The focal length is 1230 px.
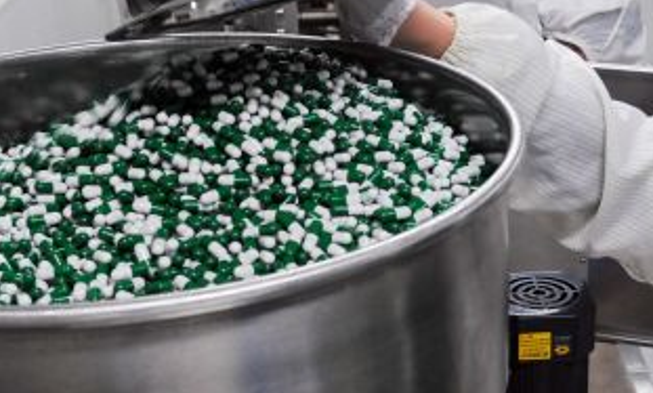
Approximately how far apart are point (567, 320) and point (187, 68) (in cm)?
40

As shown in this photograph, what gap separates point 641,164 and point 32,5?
7.49ft

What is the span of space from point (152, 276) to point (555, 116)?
62 centimetres

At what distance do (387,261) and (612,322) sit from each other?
40.0 inches

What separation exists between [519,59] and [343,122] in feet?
1.14

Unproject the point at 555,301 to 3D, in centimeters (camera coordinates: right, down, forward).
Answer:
(21, 9, 110)

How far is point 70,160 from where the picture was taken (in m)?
0.83

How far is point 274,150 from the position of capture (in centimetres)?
81

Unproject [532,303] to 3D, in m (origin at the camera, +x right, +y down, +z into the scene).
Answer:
(0.19, 0.10, 1.10)

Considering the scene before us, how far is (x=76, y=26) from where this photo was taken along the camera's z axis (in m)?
3.76

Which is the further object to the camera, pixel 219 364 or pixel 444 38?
pixel 444 38

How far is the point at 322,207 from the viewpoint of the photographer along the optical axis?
0.76 metres

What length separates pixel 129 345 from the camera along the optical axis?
0.56 meters

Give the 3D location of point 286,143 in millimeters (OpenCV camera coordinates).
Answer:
(-26, -35, 819)

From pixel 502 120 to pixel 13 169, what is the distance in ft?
1.09

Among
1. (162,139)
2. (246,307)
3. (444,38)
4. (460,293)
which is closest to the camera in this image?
(246,307)

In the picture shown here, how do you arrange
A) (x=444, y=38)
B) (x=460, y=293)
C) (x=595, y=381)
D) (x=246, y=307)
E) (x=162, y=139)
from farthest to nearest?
1. (x=595, y=381)
2. (x=444, y=38)
3. (x=162, y=139)
4. (x=460, y=293)
5. (x=246, y=307)

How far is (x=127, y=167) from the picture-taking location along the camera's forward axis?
808 mm

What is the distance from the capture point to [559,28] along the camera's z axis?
2.52m

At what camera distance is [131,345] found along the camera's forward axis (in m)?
0.56

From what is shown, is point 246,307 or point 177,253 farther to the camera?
point 177,253

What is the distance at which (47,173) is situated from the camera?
0.81m
